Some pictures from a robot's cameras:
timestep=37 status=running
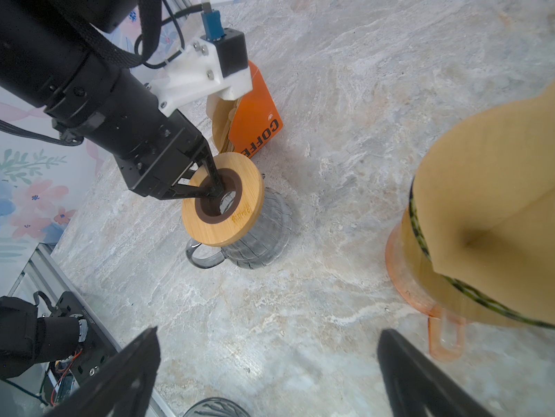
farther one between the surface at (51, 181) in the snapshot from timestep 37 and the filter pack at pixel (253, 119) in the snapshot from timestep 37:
the surface at (51, 181) in the snapshot from timestep 37
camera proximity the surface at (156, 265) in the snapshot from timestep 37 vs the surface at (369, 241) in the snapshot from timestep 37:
the surface at (369, 241) in the snapshot from timestep 37
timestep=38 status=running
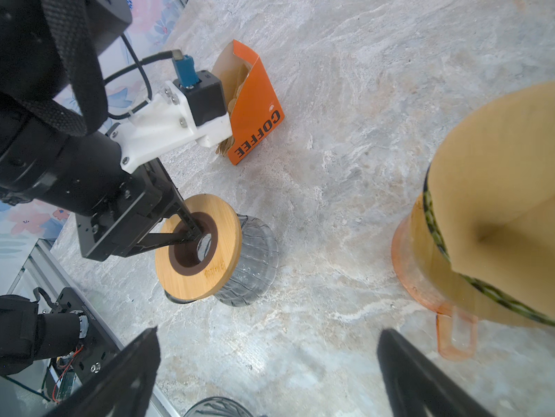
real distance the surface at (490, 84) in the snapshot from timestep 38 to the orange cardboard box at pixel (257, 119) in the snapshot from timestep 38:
282 mm
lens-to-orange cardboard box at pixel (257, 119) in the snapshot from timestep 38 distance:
336 mm
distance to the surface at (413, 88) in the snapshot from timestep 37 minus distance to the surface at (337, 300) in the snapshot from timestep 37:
51 mm
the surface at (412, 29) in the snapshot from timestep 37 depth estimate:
356 mm
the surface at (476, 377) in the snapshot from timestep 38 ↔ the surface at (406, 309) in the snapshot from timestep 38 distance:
68 mm
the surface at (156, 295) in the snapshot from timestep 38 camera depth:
367 mm
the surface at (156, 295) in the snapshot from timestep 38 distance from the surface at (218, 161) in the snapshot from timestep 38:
229 mm
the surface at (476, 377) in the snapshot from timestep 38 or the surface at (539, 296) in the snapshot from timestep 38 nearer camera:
the surface at (539, 296) in the snapshot from timestep 38
